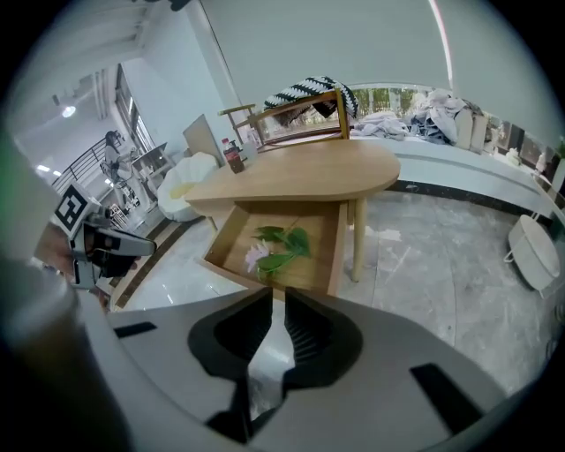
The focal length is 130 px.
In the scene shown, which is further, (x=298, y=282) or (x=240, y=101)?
(x=240, y=101)

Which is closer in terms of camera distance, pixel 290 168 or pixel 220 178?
pixel 290 168

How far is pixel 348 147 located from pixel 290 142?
612mm

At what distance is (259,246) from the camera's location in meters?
0.309

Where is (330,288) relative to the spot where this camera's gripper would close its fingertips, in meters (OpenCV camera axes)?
(0.085, 0.051, 0.087)

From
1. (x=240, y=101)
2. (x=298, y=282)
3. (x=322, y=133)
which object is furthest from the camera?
(x=240, y=101)

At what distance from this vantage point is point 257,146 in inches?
46.15

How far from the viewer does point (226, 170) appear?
0.719 metres

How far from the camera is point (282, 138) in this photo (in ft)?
3.945

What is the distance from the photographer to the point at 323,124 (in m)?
1.075

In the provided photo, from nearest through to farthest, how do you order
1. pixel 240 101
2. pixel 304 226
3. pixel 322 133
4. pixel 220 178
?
pixel 304 226, pixel 220 178, pixel 322 133, pixel 240 101

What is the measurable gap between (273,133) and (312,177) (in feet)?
4.508

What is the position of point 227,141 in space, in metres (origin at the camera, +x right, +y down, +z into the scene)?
(-0.231, -0.349, 0.498)

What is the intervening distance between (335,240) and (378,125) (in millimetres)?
938

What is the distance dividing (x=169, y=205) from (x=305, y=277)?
1.607 metres

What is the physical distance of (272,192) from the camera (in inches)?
12.87

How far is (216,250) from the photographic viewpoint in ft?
1.209

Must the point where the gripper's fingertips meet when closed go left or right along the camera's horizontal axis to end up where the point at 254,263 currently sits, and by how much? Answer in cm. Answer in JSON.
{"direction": "left", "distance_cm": 5.5}

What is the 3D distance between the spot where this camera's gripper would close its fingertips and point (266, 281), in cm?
21.0

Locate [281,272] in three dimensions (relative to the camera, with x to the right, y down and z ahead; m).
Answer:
(0.000, 0.116, 0.303)

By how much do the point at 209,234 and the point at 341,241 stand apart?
1165mm

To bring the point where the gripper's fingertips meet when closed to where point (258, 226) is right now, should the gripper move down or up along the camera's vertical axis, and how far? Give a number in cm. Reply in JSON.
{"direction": "up", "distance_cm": 4.2}

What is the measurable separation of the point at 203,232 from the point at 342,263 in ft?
4.215

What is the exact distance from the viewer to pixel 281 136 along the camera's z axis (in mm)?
1240

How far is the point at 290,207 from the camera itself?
0.425m

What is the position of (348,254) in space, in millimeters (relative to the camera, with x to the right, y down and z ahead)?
(332, 157, 613)

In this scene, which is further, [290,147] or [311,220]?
[290,147]
